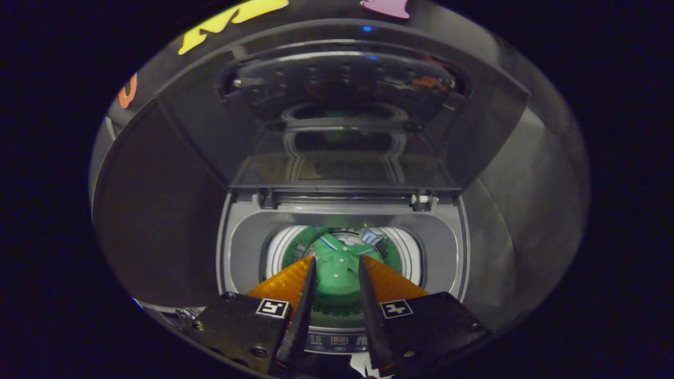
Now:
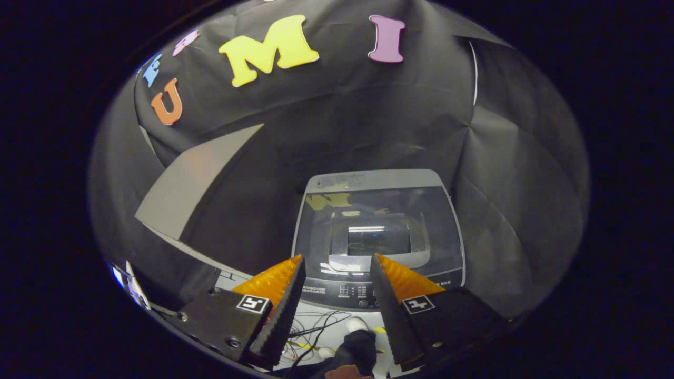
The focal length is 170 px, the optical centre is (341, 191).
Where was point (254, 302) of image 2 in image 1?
on the gripper
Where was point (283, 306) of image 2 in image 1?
on the gripper
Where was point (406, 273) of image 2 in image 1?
on the gripper
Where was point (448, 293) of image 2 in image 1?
on the gripper
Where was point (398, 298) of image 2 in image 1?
on the gripper
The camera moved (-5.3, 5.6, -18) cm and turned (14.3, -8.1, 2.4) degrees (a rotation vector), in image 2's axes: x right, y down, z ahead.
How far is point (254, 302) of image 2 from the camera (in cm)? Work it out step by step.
Match in image 1: it moves with the camera, so can't triangulate
Depth ≈ 6.0 cm
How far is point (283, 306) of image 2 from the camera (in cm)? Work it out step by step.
Match in image 1: it moves with the camera, so can't triangulate
Depth ≈ 6.8 cm
